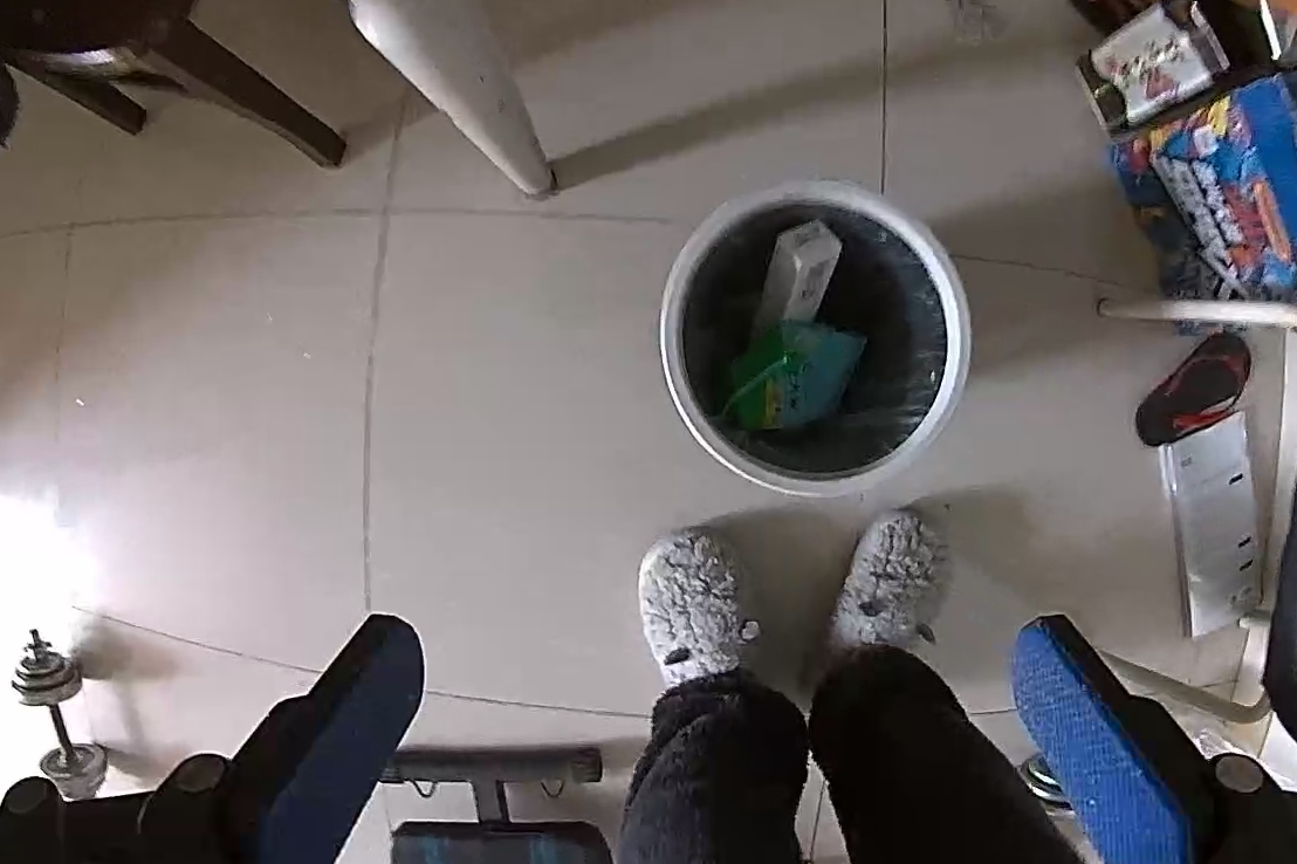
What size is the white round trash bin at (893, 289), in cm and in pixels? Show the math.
True size ≈ 24.9 cm
Edges: (815, 182), (815, 496)
Size in pixels = 496 - 182 = 314 px
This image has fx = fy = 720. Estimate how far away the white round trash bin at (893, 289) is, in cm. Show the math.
Depth = focal length * true size / size in pixels = 720 * 24.9 / 314 = 57.1 cm
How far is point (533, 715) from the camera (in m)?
0.82
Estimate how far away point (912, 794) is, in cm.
45.8
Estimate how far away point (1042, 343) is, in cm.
83.9
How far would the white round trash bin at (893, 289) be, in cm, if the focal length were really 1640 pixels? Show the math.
Depth = focal length * true size / size in pixels = 1640 * 24.9 / 314 = 130.1 cm
